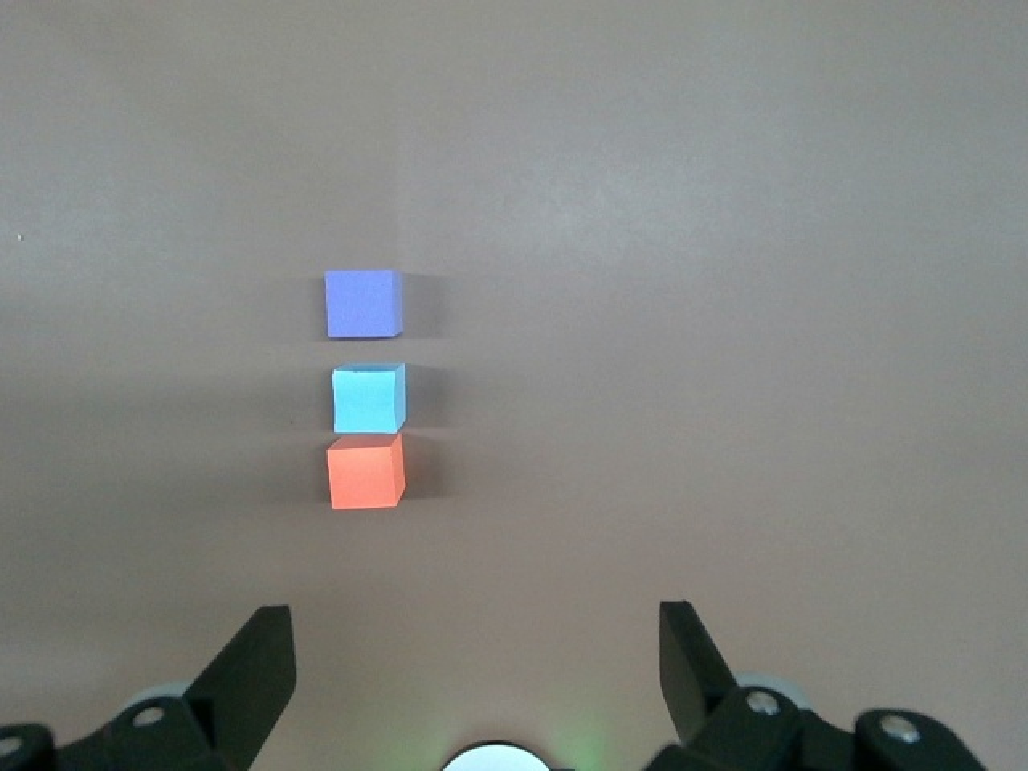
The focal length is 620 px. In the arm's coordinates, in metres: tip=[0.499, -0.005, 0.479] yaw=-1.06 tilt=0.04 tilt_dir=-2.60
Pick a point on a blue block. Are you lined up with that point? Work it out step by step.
Blue block: pixel (362, 297)
Going straight down, the gripper lands at: (502, 373)
Error right in the image ~ -0.125 m
Error up in the image ~ 0.079 m
Image right, in the arm's axes = (cos(yaw), sin(yaw)) = (cos(-1.06), sin(-1.06)) = (0.489, -0.872)
Image up, in the arm's axes = (-sin(yaw), cos(yaw)) = (0.872, 0.489)
Move = error right * image right + error up * image up = -0.125 * (0.489, -0.872) + 0.079 * (0.872, 0.489) = (0.008, 0.148) m
Target = tip + move = (0.499, -0.005) + (0.008, 0.148) = (0.507, 0.143) m
Length of the move = sqrt(0.008**2 + 0.148**2) = 0.148 m
Lined up (within 0.02 m)? 0.148 >= 0.02, so no
